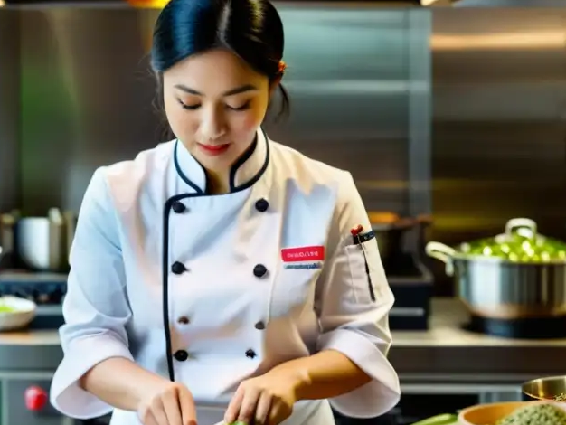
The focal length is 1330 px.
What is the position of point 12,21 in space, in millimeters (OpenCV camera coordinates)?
(-924, -652, 4514)

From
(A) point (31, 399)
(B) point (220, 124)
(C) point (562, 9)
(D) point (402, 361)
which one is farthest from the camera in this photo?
(C) point (562, 9)

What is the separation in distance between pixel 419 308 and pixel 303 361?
5.26 feet

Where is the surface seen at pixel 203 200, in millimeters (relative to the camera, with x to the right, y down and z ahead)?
(-151, -23, 2540)

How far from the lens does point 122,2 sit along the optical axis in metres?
4.25

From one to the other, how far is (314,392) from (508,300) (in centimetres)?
158

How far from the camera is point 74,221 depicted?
4.50 metres

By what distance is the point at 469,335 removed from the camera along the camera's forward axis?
156 inches

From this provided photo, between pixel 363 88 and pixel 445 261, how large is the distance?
0.72 meters

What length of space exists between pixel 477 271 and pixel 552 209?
828mm

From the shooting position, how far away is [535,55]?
4555mm

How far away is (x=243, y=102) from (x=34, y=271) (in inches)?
84.0

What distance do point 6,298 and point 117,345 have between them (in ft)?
5.32

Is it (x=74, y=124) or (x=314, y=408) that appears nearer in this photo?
(x=314, y=408)

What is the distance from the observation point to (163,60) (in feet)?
7.59

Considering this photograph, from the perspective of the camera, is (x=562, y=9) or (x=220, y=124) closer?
(x=220, y=124)

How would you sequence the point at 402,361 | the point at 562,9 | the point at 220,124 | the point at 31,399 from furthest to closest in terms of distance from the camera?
the point at 562,9 → the point at 402,361 → the point at 31,399 → the point at 220,124

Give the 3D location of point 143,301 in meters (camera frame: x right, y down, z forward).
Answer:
(-0.27, 0.17, 2.52)

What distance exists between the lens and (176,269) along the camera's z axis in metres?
2.53

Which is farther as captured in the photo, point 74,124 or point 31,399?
point 74,124

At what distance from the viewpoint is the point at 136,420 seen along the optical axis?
8.49 feet

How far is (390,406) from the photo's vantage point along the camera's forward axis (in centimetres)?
258

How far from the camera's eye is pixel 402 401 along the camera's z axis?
3.84 meters
